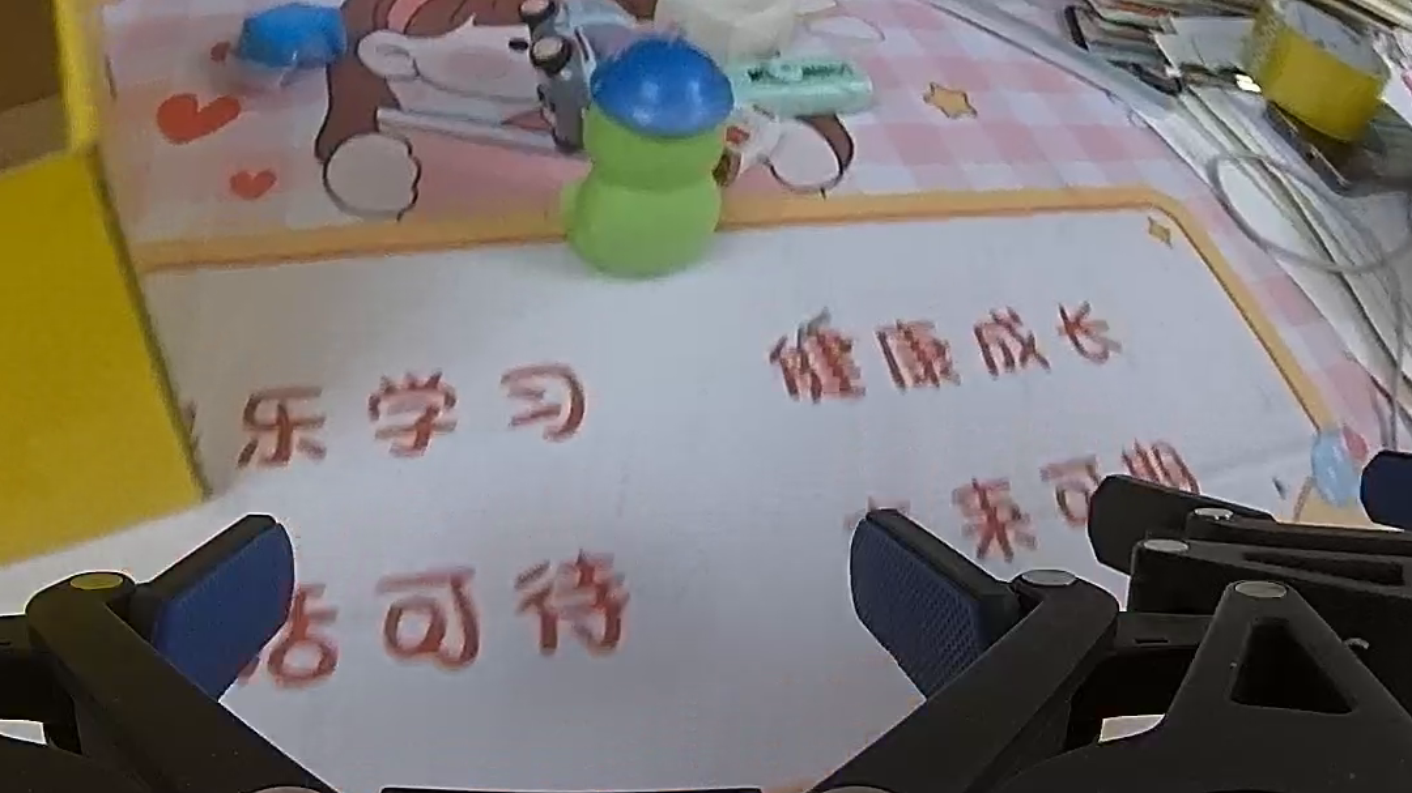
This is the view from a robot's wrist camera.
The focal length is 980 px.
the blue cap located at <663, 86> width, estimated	0.041 m
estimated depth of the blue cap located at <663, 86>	0.274 m
